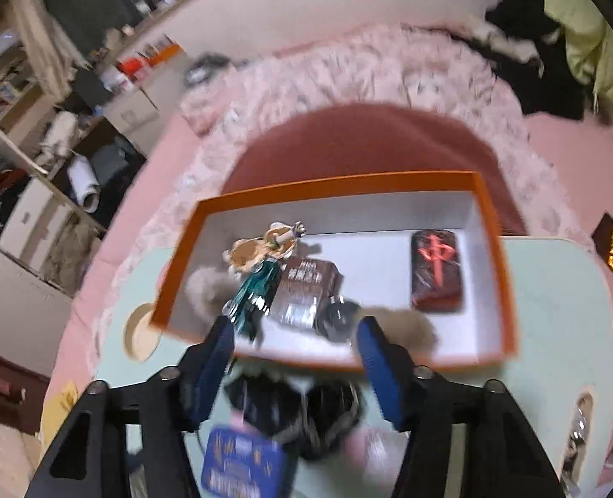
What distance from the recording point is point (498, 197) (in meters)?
0.174

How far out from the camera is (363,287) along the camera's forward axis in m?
0.190

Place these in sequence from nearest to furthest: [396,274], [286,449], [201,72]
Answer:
[286,449] < [396,274] < [201,72]

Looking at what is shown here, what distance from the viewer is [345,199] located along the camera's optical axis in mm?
180

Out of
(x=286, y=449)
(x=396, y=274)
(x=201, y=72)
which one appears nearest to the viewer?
(x=286, y=449)

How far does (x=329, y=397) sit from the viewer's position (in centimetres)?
14.3

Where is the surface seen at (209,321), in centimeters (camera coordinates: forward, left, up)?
(19.8, 7.8, -5.8)

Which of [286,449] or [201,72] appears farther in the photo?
[201,72]

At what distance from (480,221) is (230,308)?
192 millimetres

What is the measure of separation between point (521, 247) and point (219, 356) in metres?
0.219

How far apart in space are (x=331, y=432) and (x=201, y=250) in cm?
16.7

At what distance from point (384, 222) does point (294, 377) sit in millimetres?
132

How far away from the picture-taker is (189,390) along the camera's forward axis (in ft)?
0.213

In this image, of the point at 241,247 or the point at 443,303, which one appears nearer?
the point at 443,303

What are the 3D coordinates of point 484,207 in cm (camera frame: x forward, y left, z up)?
(13.8, -11.2, 2.7)

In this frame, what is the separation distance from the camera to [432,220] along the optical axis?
0.177m

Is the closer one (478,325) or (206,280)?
(478,325)

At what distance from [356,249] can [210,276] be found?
0.385ft

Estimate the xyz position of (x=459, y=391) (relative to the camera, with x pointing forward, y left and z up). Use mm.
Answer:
(64, -49, -44)

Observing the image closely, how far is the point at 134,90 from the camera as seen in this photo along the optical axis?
794 millimetres

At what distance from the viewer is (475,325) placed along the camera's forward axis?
5.65 inches

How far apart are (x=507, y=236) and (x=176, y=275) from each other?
262 mm

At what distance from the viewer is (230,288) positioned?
0.206 m
